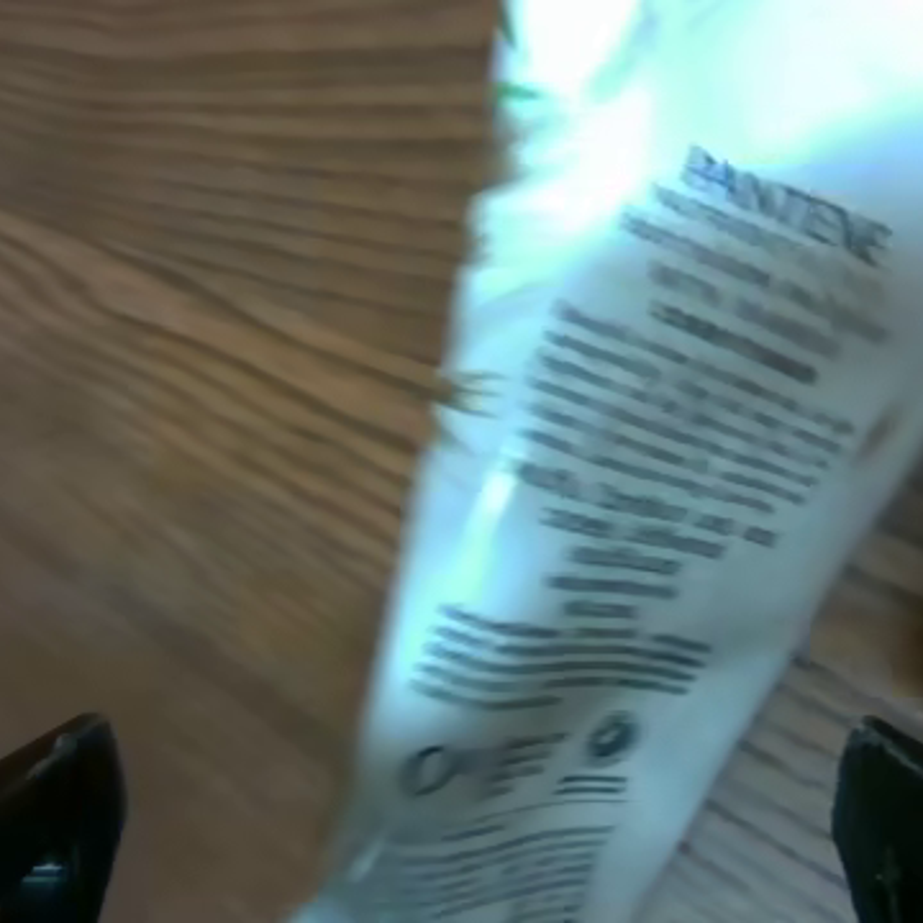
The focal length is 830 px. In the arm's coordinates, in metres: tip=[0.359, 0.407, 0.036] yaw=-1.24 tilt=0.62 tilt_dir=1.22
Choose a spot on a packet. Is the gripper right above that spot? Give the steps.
Packet: at (803, 167)
Spot straight below the gripper: (472, 763)
Error right in the image ≈ 0.033 m
Error up in the image ≈ 0.064 m
Image right, in the arm's axes = (cos(yaw), sin(yaw)) = (cos(-1.24), sin(-1.24)) = (0.325, -0.946)
Image up, in the arm's axes = (-sin(yaw), cos(yaw)) = (0.946, 0.325)
Move = error right × image right + error up × image up = 0.033 × (0.325, -0.946) + 0.064 × (0.946, 0.325) = (0.071, -0.010) m
Target = tip + move = (0.359, 0.407) + (0.071, -0.010) = (0.430, 0.397) m
Distance to move = √(0.071² + (-0.010)²) = 0.072 m
Lined up (within 0.02 m)? 0.072 ≥ 0.02, so no
